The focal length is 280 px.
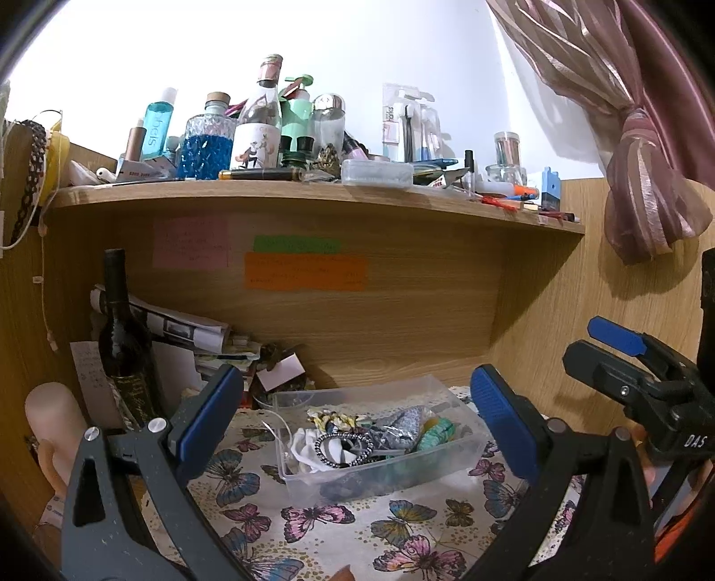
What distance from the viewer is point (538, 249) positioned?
1.460ft

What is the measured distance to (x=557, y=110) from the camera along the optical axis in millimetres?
371

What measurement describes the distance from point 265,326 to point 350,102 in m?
0.44

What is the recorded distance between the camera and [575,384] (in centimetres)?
34.7

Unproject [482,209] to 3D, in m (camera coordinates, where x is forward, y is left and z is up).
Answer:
(0.274, -0.139, 0.089)

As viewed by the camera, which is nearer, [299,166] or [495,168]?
[299,166]

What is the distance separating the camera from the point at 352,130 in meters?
0.44

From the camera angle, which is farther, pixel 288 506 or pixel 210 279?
pixel 210 279

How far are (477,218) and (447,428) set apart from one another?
10.37 inches

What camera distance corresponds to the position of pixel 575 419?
0.33 m

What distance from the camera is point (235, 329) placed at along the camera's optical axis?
1.459 feet

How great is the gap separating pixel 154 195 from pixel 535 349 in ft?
2.06

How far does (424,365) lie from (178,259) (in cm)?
52.0

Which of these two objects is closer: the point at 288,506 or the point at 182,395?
the point at 288,506

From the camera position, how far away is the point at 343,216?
1.489 ft

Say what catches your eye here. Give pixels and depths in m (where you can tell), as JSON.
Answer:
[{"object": "dark wine bottle", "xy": [121, 331]}, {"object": "butterfly-print cloth", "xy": [322, 519], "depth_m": 0.219}, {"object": "teal scrunchie", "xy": [436, 434], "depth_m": 0.289}, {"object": "wooden shelf", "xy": [313, 197], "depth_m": 0.231}, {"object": "white scrunchie", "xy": [306, 445], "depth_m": 0.285}, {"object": "curtain", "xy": [635, 179]}]

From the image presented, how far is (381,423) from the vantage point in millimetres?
315

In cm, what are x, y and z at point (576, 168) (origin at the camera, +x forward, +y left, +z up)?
(36.7, -42.5, 23.4)
